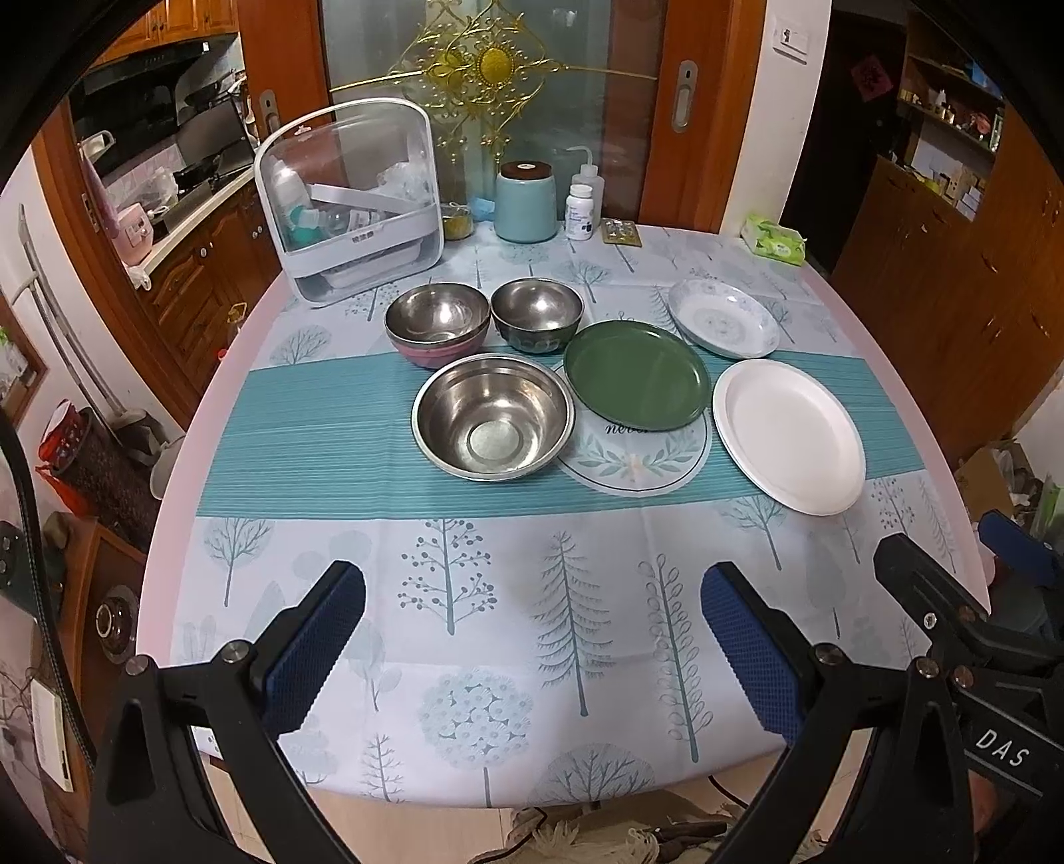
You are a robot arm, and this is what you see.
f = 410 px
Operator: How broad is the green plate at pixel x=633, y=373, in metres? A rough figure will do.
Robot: About 0.18 metres
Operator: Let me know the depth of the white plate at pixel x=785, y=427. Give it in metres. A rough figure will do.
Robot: About 0.43 metres
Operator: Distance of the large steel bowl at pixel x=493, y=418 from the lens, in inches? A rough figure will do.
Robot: About 17 inches
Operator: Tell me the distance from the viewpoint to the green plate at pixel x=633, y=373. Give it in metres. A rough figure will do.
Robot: About 0.46 metres
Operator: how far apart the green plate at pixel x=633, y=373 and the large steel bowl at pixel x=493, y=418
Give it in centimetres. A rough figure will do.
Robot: About 17 centimetres
